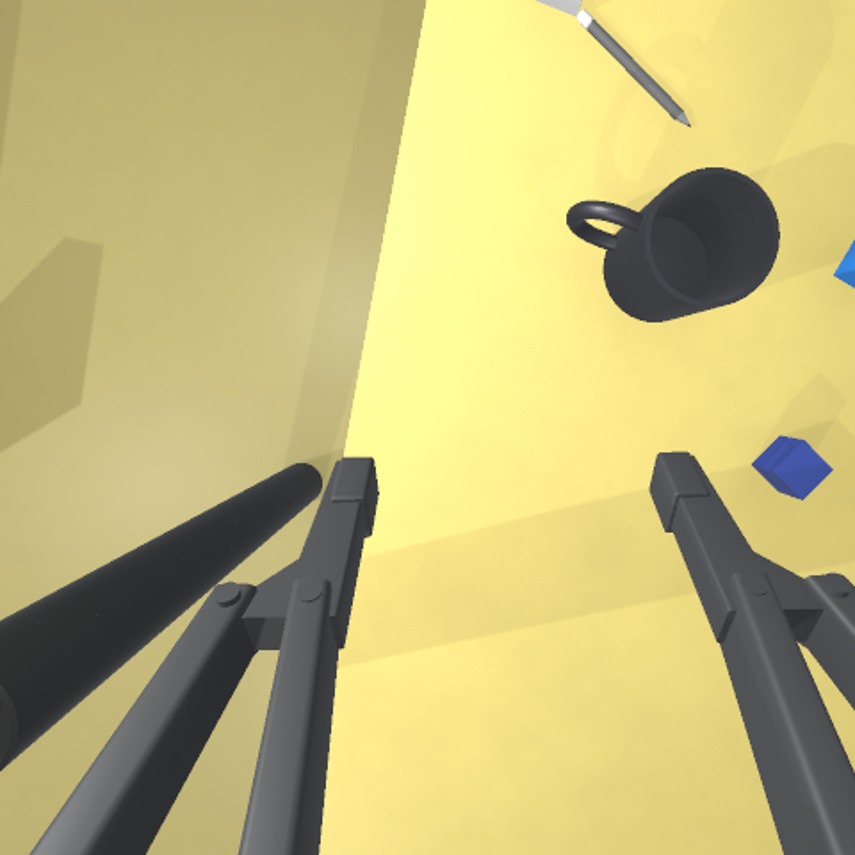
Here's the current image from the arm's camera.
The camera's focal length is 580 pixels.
Q: How far apart sideways are the gripper tips and the mug, and in what direction, in centimetres? Reply in plain English.
A: Looks like 13.6 cm right.
Q: With 9 cm more along my pointing direction, would I still be short of the cube @ (791, 467)?
A: yep
Q: Horizontal alignment with the cube @ (791, 467) requires moving which way, left or right? Reply in plain English.
A: Looks like right.
Q: From fingertips to the pen, what's the distance, in centimetres? Reply in plain English.
A: Close to 34.0 cm.
Q: Distance the end effector must still advance to draw even with the point at (747, 255), in centimetres? Reply in plain English.
A: 21.3 cm or so.
Q: How far are the tips of the gripper jaws from the point at (638, 423), in centimetres? Reply in plain English.
A: Close to 27.1 cm.
